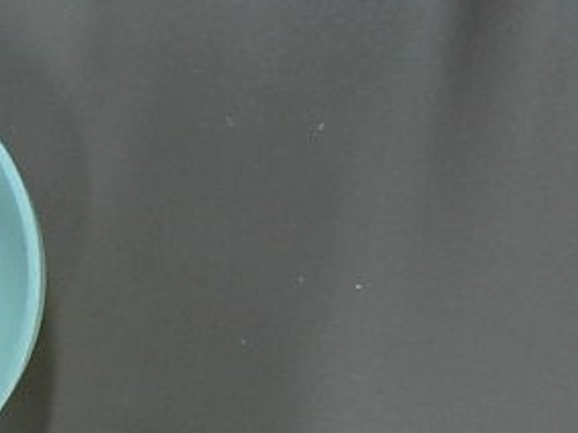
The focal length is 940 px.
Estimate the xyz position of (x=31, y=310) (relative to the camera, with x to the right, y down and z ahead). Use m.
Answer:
(-0.072, 0.026, 0.261)

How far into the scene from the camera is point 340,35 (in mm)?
320

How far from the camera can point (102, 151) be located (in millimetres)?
320

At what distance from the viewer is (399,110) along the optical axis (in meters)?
0.317

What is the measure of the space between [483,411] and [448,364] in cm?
1.9

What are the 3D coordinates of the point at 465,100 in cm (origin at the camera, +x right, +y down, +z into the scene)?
(5.9, -3.9, 31.7)

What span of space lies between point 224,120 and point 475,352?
11.4 cm

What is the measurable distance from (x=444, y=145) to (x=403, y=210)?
0.026 m

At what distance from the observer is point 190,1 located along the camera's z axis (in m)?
0.323

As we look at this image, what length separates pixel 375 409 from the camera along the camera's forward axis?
0.310 metres

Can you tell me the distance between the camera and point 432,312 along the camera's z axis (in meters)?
0.311

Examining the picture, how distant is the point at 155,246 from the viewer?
0.317m

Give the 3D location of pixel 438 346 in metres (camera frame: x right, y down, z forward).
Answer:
(0.050, 0.043, 0.310)

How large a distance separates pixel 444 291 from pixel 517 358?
0.107 ft

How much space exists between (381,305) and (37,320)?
11.2 cm

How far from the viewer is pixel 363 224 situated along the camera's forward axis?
31.5cm

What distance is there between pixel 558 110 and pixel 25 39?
18.2 cm

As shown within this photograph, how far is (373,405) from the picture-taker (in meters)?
0.310
